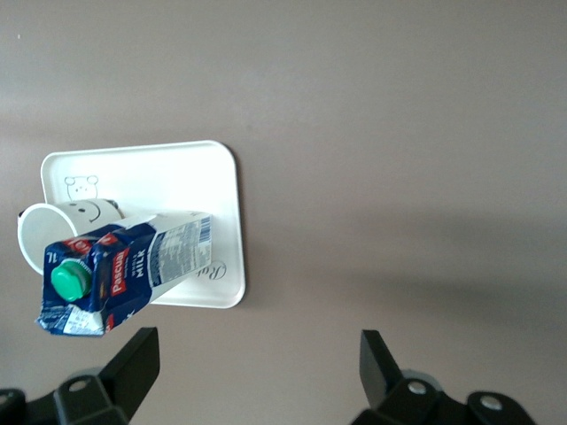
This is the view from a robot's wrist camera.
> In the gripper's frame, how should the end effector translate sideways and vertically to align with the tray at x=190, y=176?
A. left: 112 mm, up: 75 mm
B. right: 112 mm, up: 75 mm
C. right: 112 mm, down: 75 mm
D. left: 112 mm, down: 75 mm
A
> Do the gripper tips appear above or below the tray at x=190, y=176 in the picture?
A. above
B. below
B
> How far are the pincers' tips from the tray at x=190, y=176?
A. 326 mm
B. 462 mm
A
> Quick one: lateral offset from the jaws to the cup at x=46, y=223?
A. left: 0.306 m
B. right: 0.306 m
A
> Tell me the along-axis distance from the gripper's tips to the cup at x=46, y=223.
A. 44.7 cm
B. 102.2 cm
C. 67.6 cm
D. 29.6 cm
D
